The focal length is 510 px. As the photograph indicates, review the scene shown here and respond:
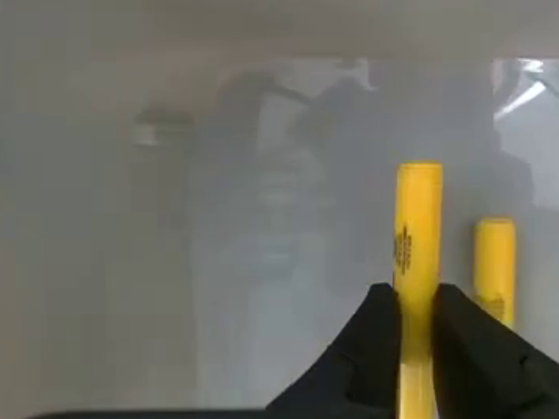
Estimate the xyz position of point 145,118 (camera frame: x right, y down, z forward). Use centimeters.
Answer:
(-2.7, -1.9, 11.2)

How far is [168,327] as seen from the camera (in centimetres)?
12.8

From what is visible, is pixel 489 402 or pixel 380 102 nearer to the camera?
pixel 489 402

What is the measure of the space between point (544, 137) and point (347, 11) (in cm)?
5.7

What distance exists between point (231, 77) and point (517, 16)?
0.065 metres

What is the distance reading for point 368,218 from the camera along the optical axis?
0.119m

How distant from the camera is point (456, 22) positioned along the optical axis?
82mm

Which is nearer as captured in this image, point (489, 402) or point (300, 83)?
point (489, 402)

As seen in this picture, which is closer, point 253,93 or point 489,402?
point 489,402

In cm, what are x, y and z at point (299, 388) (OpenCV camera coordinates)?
(0.3, 2.3, 6.4)

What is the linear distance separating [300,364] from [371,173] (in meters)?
0.053

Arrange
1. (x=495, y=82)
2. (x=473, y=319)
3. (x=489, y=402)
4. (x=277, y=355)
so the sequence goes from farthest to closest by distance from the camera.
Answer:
1. (x=277, y=355)
2. (x=495, y=82)
3. (x=473, y=319)
4. (x=489, y=402)

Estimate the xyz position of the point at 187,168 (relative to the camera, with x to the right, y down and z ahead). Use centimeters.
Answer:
(-2.1, -1.0, 12.9)

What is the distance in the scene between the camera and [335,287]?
0.409 ft

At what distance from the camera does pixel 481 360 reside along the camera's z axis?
6.7 cm

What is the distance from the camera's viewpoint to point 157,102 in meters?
0.113

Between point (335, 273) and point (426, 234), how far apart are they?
32mm

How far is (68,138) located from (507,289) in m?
0.092

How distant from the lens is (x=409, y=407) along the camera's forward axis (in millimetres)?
97

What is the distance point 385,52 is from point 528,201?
0.047 meters

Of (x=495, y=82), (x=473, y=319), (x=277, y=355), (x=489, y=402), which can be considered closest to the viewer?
(x=489, y=402)

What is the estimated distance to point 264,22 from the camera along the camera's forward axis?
88 mm

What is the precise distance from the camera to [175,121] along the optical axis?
12.2 cm
